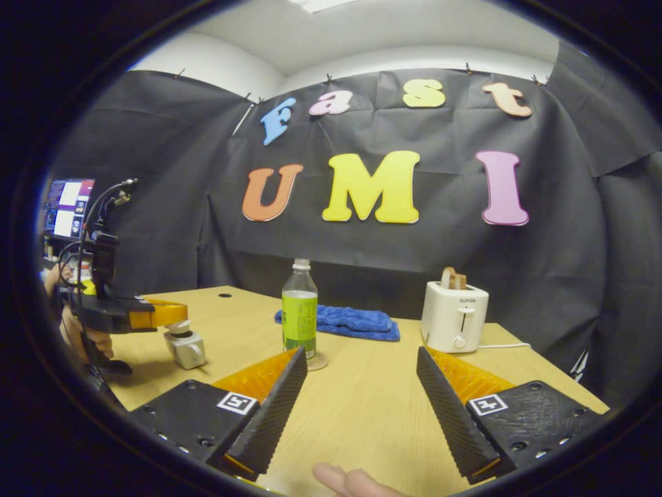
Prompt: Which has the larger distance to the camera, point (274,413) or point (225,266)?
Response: point (225,266)

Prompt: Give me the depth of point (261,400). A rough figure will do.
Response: 7 cm

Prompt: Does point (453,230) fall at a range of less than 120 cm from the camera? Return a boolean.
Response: true

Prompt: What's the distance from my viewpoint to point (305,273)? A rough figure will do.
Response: 38 cm

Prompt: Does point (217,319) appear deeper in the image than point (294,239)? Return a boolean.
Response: false

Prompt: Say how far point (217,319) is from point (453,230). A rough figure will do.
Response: 76 cm

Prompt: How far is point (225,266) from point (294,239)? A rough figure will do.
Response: 48 cm

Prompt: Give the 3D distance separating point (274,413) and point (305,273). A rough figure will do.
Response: 31 cm

